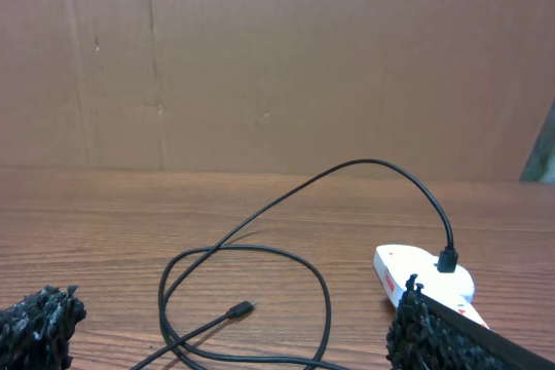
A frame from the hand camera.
Relative to the end effector, the black connector at <448, 257> falls on the right.
